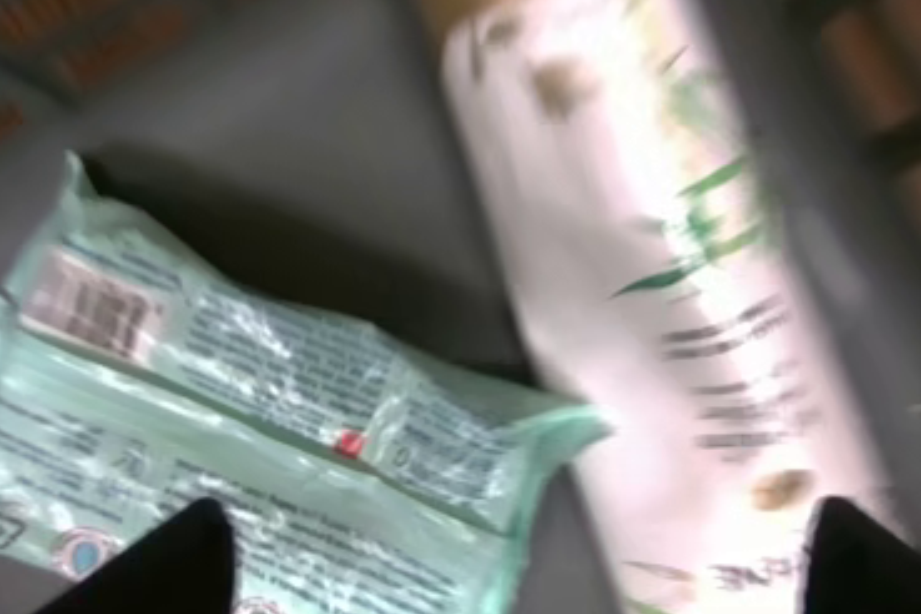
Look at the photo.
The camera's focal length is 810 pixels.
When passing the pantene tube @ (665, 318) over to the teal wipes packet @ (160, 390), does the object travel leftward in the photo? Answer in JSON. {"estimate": "yes"}
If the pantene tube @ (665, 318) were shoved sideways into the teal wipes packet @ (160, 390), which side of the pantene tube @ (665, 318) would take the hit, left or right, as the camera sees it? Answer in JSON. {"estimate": "left"}
